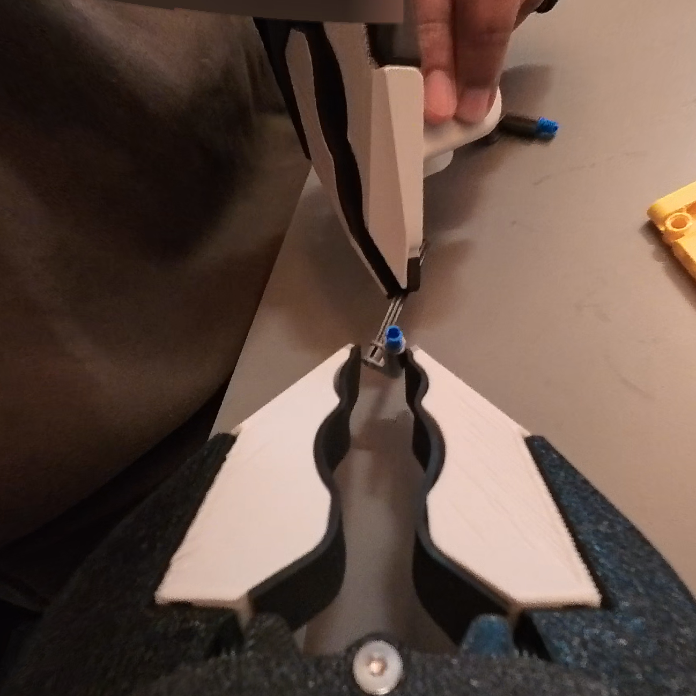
Relative to the camera, the point at (630, 297) sits at a depth of 14.5 cm.
Relative to the camera, the point at (181, 270) sits at a depth of 23.3 cm.
Relative to the camera, the point at (596, 395) sits at a depth of 13.6 cm.
Relative to the camera, the point at (591, 347) sits at a depth of 14.4 cm.
Relative to the camera, the point at (333, 160) sits at a depth of 16.2 cm.
Relative to the camera, the point at (205, 330) sits at a depth of 22.7 cm.
The direct distance between the point at (630, 297) and the point at (333, 160) works out to 11.5 cm.
